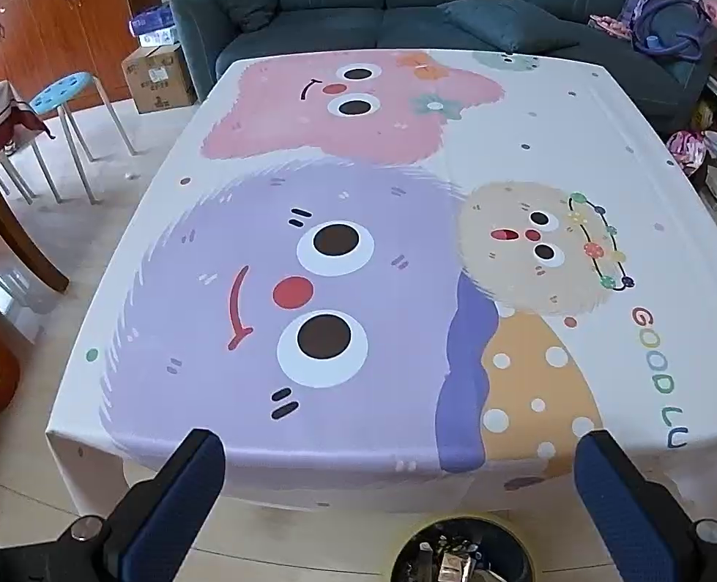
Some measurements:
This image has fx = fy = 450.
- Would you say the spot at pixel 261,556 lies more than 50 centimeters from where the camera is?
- yep
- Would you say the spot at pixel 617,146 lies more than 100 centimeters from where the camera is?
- nope
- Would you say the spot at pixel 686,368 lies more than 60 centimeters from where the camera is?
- nope
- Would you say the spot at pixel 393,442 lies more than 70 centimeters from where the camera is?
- nope
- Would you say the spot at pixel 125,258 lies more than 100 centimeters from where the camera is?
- nope
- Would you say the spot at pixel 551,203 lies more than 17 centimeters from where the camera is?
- yep
